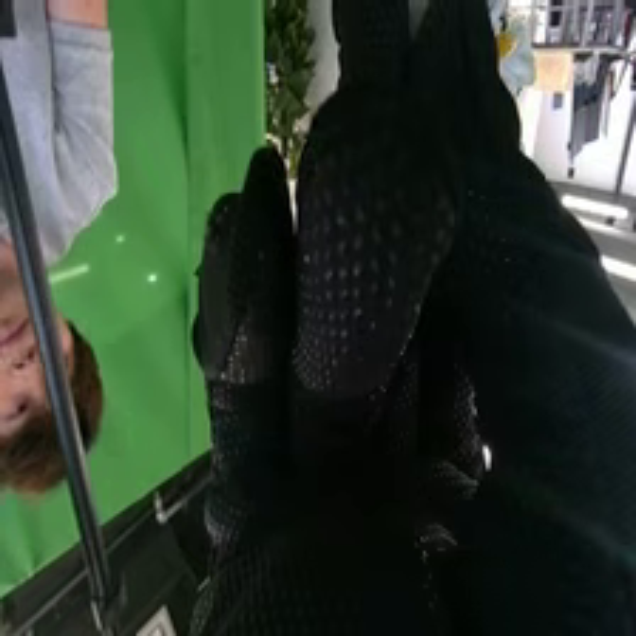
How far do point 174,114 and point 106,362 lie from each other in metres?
0.464

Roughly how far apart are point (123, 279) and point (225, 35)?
1.663ft

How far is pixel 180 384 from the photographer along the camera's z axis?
1.135 m

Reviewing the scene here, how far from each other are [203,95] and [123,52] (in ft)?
0.675

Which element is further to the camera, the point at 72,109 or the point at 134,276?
the point at 134,276

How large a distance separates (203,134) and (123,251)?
0.302m

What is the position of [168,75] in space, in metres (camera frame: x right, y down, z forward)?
(-0.441, -0.391, 0.923)

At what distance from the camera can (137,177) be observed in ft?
3.015

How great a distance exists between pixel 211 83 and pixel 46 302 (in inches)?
28.24

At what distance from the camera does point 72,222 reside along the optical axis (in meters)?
0.599

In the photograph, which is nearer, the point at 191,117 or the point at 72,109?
the point at 72,109

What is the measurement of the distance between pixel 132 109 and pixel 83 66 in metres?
0.311

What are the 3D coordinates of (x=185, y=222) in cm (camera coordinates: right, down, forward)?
(-43.9, -16.9, 104.0)

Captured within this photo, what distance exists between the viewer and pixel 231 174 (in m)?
1.037

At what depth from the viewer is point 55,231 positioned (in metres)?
0.584

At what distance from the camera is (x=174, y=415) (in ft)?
3.750

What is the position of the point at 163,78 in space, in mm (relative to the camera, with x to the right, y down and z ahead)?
(-453, -383, 915)

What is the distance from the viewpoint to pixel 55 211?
22.77 inches

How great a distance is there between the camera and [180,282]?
1063mm

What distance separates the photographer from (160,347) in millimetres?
1060
